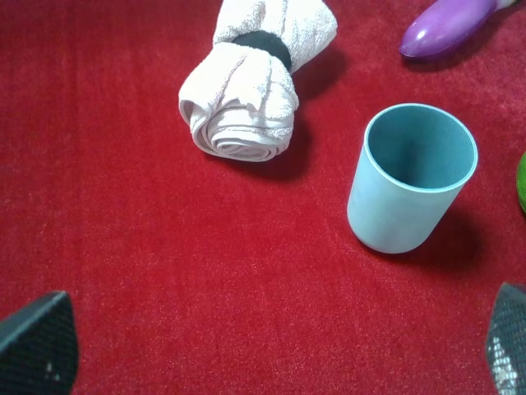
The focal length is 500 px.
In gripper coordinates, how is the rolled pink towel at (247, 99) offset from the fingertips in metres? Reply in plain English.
0.016 m to the left, 0.003 m up and 0.252 m forward, relative to the hand.
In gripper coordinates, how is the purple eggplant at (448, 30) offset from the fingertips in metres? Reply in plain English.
0.171 m to the right, 0.037 m up and 0.400 m forward, relative to the hand.
